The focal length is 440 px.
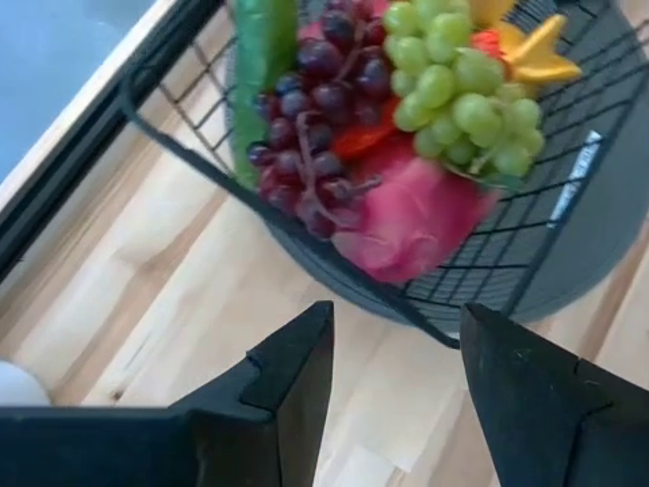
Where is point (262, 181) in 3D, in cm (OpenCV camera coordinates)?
(-3.5, -3.6, 25.8)

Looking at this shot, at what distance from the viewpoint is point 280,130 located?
0.240 m

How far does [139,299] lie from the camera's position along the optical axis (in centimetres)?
33.1

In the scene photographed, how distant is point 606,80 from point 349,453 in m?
0.383

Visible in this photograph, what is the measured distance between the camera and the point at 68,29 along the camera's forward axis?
1396 millimetres

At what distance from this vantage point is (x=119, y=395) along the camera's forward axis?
319 millimetres

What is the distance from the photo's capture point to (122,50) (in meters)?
0.352

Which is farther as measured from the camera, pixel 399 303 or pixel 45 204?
pixel 45 204

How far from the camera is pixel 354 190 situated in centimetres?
24.3

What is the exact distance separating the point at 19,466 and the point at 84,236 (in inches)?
13.34

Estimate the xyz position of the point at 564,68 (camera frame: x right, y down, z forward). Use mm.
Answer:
(168, -123, 291)

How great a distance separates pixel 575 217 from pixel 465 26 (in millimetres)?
219

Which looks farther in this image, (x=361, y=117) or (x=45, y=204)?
(x=45, y=204)

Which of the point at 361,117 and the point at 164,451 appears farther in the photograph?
the point at 361,117

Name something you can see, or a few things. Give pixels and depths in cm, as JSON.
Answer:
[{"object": "pink dragon fruit", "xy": [411, 215], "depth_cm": 25.2}, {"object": "green cucumber", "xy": [261, 39], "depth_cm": 24.1}]

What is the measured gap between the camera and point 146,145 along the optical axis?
1.155 feet

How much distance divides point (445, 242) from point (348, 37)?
0.131 m

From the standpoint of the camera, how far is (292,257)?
33.8cm
